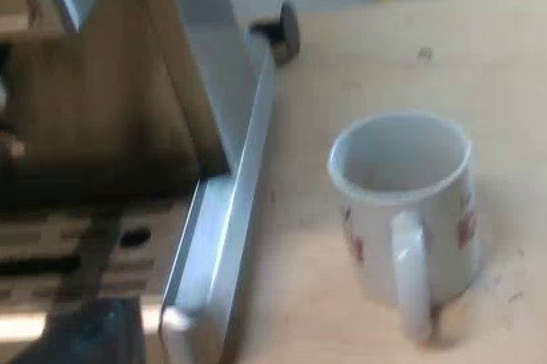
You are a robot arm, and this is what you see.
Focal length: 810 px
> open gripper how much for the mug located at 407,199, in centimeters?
8 cm
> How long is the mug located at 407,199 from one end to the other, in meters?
0.14 m
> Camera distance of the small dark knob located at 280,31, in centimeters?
72 cm
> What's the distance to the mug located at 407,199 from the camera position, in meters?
0.43 m
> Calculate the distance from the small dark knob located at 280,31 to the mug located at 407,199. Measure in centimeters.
34 cm
